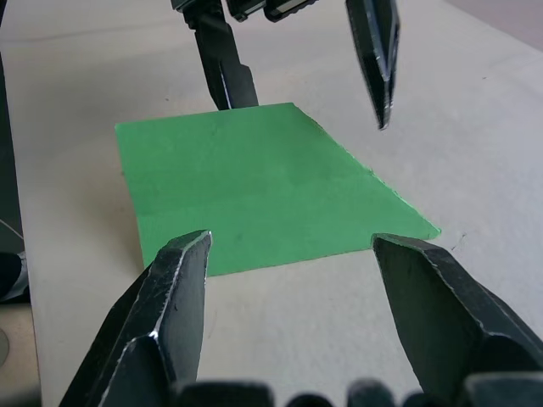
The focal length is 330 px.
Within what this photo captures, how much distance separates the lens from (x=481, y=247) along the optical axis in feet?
0.62

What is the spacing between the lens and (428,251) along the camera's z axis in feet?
0.25

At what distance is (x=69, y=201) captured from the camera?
7.24 inches

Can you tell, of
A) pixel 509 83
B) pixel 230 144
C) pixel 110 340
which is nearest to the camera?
pixel 110 340

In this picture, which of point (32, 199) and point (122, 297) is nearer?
point (122, 297)

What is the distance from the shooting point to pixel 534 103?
27.9 cm

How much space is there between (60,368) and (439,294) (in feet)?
0.51

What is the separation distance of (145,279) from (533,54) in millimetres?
415

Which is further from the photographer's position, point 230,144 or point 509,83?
point 509,83

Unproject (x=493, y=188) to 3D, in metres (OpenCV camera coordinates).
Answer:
(0.147, -0.008, 0.217)

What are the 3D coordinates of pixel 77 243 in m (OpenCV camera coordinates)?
(-0.100, 0.022, 0.170)

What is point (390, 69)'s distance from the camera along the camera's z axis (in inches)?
5.44

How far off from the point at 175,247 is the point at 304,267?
0.09 m

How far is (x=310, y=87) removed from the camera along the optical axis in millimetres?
250

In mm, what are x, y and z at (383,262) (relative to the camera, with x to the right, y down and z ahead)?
(34, 19, 101)

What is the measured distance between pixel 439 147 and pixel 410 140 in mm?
22

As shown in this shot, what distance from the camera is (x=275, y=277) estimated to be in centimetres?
16.1

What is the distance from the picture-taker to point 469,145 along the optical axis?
0.24 m

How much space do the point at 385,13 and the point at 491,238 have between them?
0.468 feet

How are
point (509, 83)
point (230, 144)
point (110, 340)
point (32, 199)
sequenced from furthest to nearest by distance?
1. point (509, 83)
2. point (32, 199)
3. point (230, 144)
4. point (110, 340)

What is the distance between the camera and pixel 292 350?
14.7 cm

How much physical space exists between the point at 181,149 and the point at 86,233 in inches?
2.87
